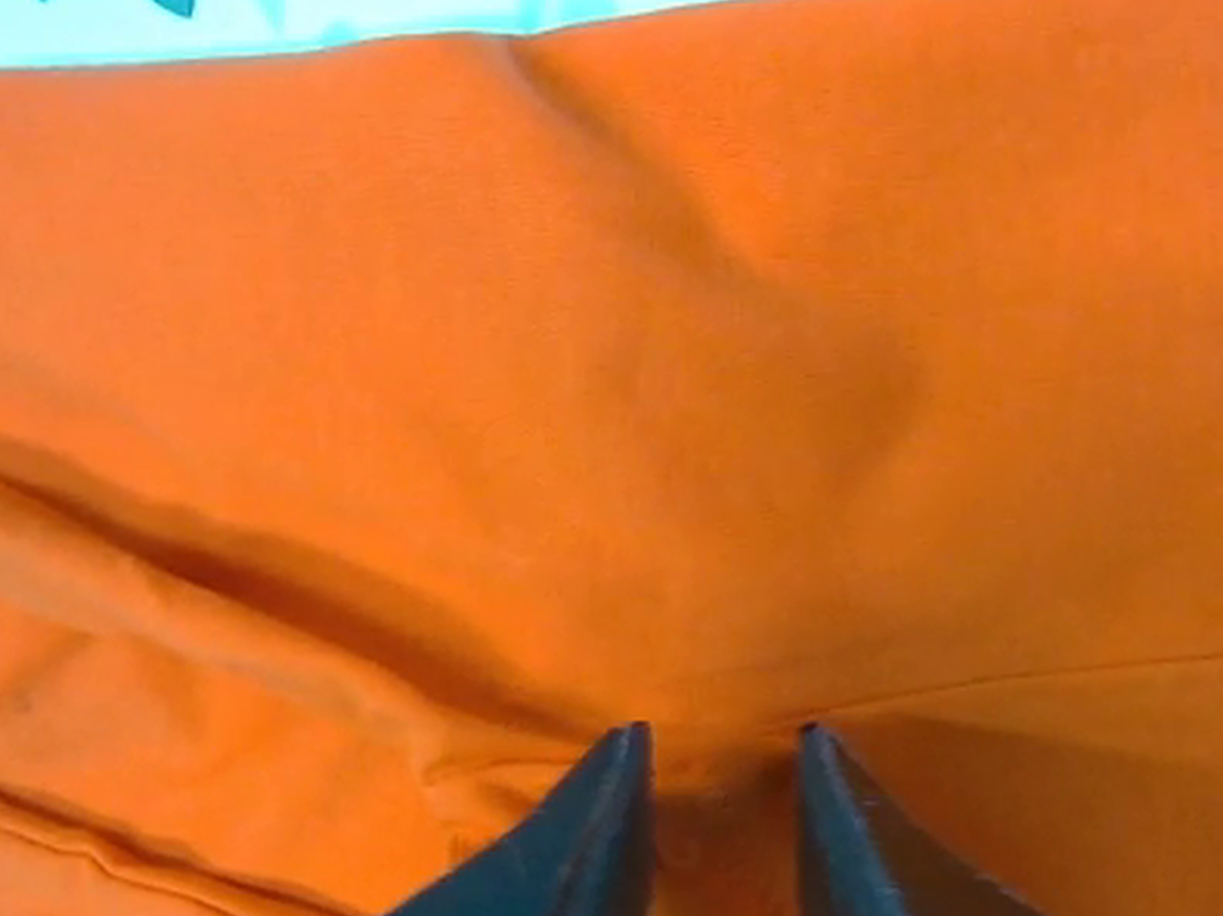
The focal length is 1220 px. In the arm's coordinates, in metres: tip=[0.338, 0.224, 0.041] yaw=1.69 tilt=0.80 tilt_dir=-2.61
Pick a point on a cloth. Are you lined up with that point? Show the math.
Cloth: at (1116, 379)
Spot straight below the gripper: (792, 715)
Offset right in the picture ≈ 0.043 m
Offset up in the picture ≈ 0.046 m
Picture right, in the arm's axes = (cos(yaw), sin(yaw)) = (cos(1.69), sin(1.69)) = (-0.119, 0.993)
Picture up, in the arm's axes = (-sin(yaw), cos(yaw)) = (-0.993, -0.119)
Move = offset right * picture right + offset up * picture up = 0.043 * (-0.119, 0.993) + 0.046 * (-0.993, -0.119) = (-0.051, 0.037) m
Goal = tip + move = (0.338, 0.224) + (-0.051, 0.037) = (0.287, 0.261) m
Distance to move = sqrt((-0.051)^2 + 0.037^2) = 0.063 m
Lined up (within 0.02 m)? 0.063 >= 0.02, so no
